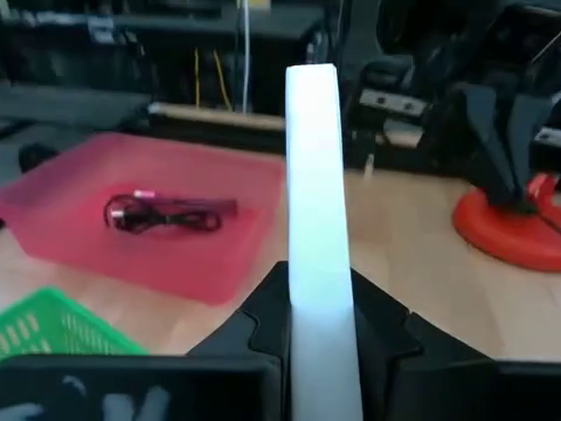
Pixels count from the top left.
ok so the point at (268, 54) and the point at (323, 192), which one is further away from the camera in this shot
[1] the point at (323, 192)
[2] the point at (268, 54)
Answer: [2] the point at (268, 54)
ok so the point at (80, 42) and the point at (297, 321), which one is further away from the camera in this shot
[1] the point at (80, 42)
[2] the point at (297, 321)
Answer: [1] the point at (80, 42)
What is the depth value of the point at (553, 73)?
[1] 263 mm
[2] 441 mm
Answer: [1] 263 mm
